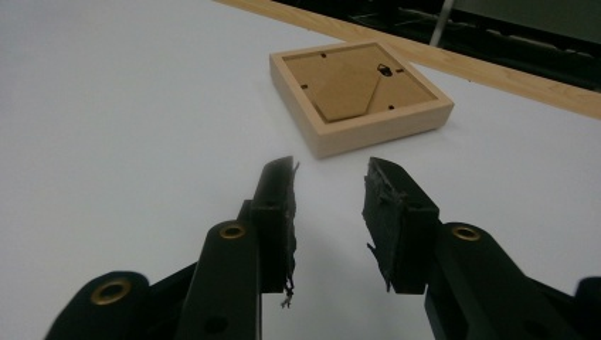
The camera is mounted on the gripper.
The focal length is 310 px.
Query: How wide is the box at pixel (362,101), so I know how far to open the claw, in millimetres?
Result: 120 mm
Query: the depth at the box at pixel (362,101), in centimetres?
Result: 24.3 cm
